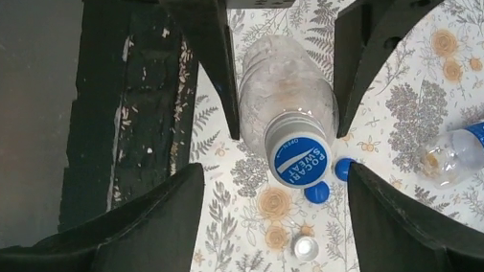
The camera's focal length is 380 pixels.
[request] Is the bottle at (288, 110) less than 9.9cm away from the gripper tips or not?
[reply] yes
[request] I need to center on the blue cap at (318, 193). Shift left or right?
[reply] right
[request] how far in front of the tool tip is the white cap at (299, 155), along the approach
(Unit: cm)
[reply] ~1.8cm
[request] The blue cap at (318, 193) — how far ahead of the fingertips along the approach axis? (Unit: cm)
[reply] ~15.2cm
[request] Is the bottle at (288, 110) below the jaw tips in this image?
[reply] no
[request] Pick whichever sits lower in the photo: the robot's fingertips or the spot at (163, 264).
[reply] the spot at (163, 264)
